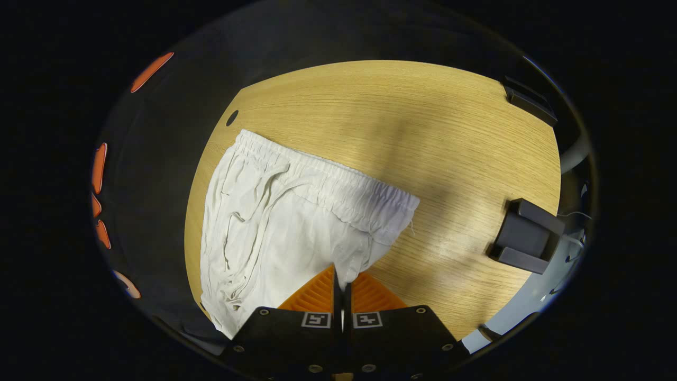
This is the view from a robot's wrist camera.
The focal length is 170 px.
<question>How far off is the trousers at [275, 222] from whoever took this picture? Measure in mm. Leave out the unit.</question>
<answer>188</answer>
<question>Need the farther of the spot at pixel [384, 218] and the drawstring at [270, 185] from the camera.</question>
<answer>drawstring at [270, 185]</answer>
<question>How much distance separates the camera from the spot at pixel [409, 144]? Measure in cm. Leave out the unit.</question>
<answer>14.4</answer>
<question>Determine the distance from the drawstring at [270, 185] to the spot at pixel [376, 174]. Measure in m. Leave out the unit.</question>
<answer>0.131</answer>
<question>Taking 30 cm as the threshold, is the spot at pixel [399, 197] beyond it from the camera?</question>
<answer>No</answer>
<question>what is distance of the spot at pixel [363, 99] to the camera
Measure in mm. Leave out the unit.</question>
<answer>177</answer>
